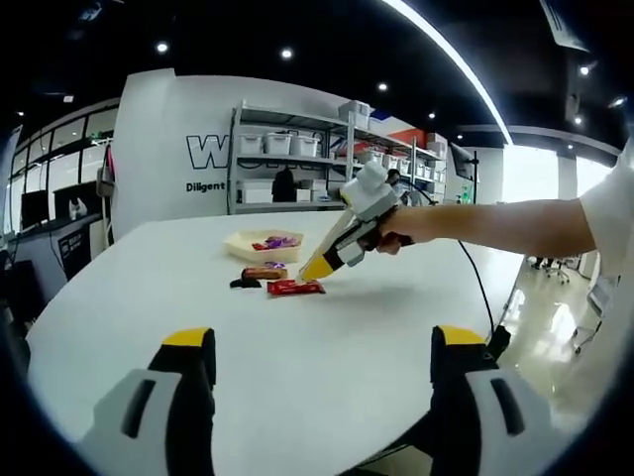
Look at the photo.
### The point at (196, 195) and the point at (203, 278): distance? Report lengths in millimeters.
Around 2398 mm.

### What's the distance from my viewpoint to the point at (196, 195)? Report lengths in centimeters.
Around 225.2 cm.

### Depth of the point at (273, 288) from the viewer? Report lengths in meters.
Around 0.321 m.

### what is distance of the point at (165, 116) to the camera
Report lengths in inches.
Around 69.2 in.

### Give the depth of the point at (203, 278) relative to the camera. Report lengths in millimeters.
Around 351 mm.

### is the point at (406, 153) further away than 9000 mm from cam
No.

